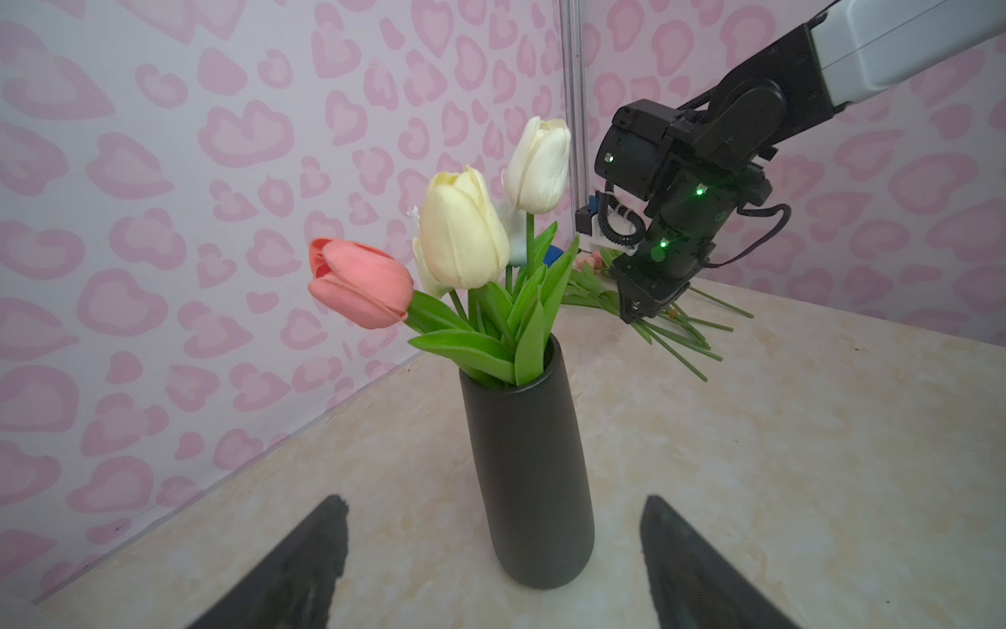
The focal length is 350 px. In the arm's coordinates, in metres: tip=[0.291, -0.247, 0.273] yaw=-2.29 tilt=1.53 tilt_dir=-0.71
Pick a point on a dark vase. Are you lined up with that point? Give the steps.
Dark vase: at (522, 420)
Going straight down, the gripper lands: below the picture
Offset right in the picture ≈ 0.009 m
Offset up in the picture ≈ 0.105 m
Picture right, in the arm's axes = (cos(yaw), sin(yaw)) = (cos(-2.29), sin(-2.29)) = (-0.659, -0.752)
Picture up, in the arm's axes = (-sin(yaw), cos(yaw)) = (0.752, -0.659)
Move = offset right × picture right + offset up × picture up = 0.009 × (-0.659, -0.752) + 0.105 × (0.752, -0.659) = (0.073, -0.076) m
Target = tip + move = (0.291, -0.247) + (0.073, -0.076) = (0.364, -0.323) m
Distance to move = √(0.073² + (-0.076)²) = 0.105 m
Lined up (within 0.02 m)? 0.105 ≥ 0.02, so no
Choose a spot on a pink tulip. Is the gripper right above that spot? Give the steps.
Pink tulip: at (361, 282)
Going straight down, the gripper lands: below the picture
Offset right in the picture ≈ -0.045 m
Offset up in the picture ≈ 0.074 m
Picture right, in the arm's axes = (cos(yaw), sin(yaw)) = (cos(-2.29), sin(-2.29)) = (-0.659, -0.752)
Picture up, in the arm's axes = (-sin(yaw), cos(yaw)) = (0.752, -0.659)
Move = offset right × picture right + offset up × picture up = -0.045 × (-0.659, -0.752) + 0.074 × (0.752, -0.659) = (0.085, -0.015) m
Target = tip + move = (0.291, -0.247) + (0.085, -0.015) = (0.376, -0.262) m
Distance to move = √(0.085² + (-0.015)²) = 0.086 m
Lined up (within 0.02 m)? 0.086 ≥ 0.02, so no
